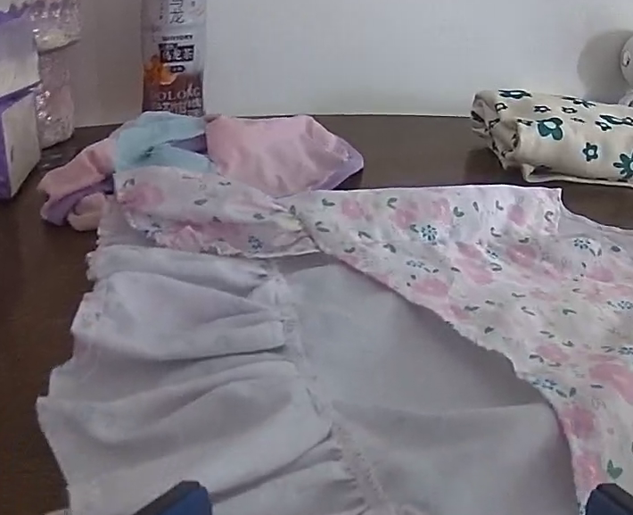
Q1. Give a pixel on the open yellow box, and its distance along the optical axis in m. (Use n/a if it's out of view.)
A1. n/a

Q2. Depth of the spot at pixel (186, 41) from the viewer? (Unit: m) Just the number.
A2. 0.603

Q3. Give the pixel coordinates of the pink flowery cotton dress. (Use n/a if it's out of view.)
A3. (625, 333)

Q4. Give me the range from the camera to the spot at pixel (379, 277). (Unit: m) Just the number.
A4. 0.337

